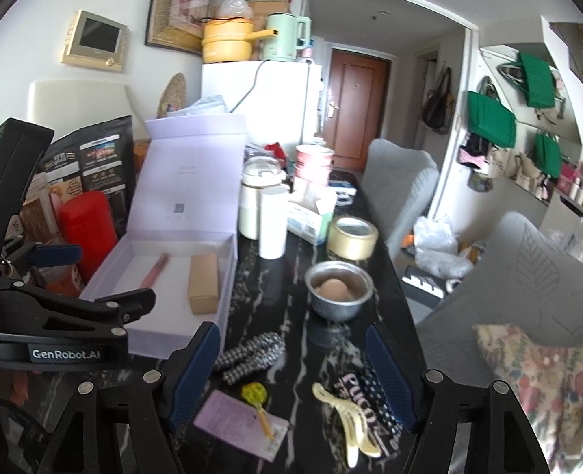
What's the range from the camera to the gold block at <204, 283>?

13.3 inches

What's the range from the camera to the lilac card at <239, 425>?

7.7 inches

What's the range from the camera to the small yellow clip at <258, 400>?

8.7 inches

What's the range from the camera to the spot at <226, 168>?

18.2 inches

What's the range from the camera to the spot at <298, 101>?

36.6 inches

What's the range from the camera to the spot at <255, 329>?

12.8 inches

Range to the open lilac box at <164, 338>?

9.5 inches

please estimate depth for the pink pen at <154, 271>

15.1 inches

